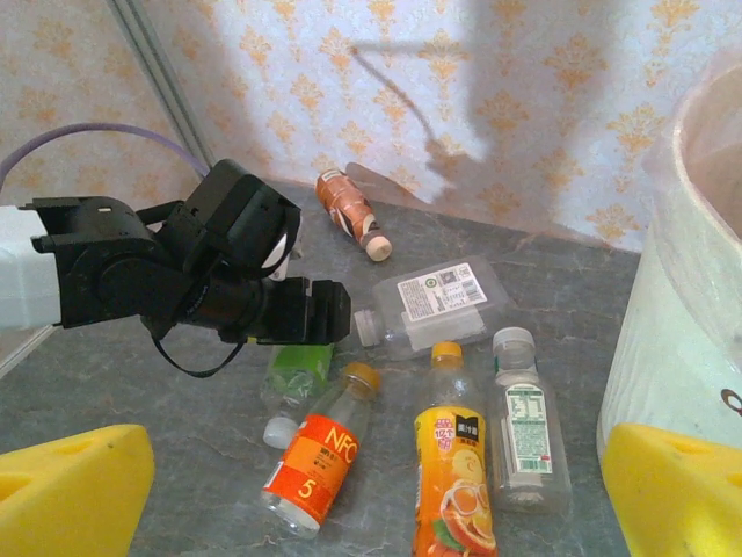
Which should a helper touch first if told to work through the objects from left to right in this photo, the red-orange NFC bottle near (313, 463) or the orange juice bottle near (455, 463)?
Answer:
The red-orange NFC bottle.
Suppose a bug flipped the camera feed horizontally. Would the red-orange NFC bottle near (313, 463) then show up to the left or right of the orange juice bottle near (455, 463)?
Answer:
Right.
